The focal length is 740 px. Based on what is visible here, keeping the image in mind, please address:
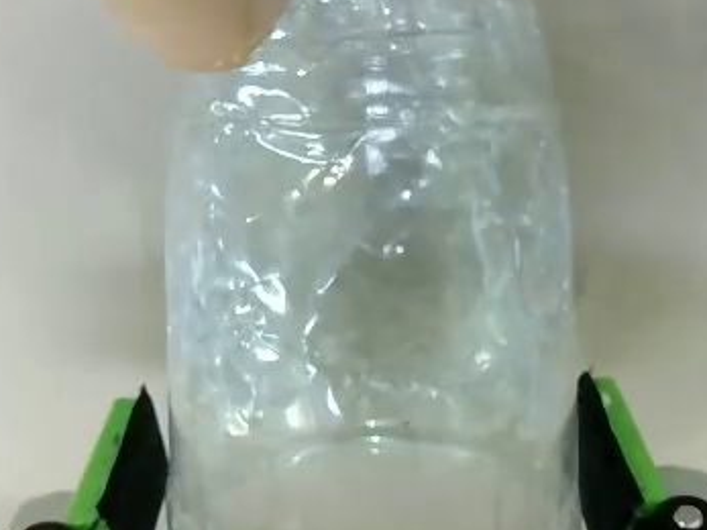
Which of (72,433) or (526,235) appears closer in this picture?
(526,235)

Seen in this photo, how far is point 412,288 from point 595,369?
0.055 m

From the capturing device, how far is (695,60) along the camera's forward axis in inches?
5.43

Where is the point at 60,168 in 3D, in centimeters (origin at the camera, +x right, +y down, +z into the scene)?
(-6.6, -2.1, 15.9)

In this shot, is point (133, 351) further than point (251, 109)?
Yes

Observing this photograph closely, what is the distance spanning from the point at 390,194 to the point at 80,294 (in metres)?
0.081

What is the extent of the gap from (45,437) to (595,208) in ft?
0.512

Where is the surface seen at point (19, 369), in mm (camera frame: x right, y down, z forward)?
(-89, 29, 186)

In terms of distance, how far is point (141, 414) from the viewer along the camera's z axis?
12.9 centimetres

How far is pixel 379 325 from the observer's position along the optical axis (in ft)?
0.483

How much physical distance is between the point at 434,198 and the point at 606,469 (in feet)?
0.203

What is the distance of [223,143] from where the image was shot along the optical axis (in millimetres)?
151

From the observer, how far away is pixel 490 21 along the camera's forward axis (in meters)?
0.137

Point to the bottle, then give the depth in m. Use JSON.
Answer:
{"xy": [369, 296], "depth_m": 0.148}

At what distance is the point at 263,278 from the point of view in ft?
0.498

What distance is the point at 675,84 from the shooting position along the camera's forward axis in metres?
0.141

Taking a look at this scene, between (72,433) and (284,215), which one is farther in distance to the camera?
(72,433)

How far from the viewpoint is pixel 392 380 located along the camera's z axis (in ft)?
0.482
